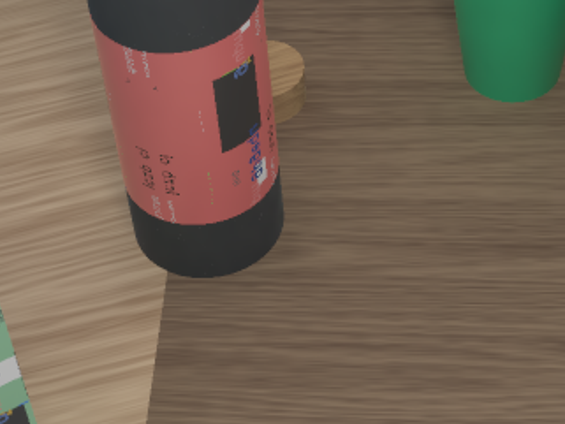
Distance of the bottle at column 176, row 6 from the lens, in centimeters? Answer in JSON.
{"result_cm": 68.2}

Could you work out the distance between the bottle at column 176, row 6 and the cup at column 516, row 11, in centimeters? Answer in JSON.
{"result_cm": 21.0}

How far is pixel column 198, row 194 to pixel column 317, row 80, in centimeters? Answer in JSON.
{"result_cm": 15.8}

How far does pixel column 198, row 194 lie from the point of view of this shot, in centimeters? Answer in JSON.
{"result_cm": 76.8}

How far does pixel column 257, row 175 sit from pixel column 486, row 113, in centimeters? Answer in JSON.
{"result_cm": 15.7}

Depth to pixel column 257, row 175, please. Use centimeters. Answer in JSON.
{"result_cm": 77.8}

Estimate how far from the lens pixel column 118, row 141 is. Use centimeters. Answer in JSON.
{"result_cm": 77.1}

